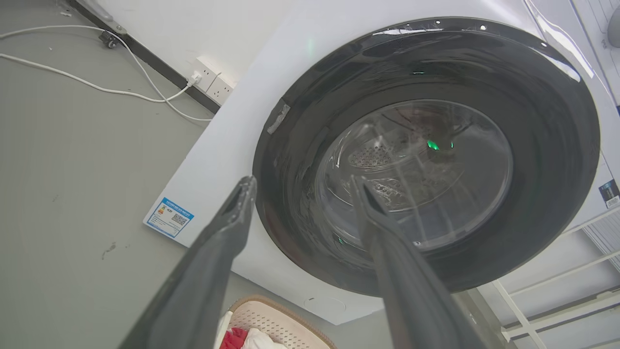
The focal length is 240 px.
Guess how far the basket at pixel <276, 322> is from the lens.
Approximately 50.1 cm
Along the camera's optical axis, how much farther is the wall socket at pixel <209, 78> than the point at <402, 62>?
Approximately 66.0 cm
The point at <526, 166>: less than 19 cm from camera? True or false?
False
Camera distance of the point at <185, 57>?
Approximately 91.5 cm
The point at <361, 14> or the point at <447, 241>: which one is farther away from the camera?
The point at <447, 241>
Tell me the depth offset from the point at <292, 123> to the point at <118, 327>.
Approximately 8.8 cm
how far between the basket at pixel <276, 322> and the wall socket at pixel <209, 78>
Approximately 86.8 cm
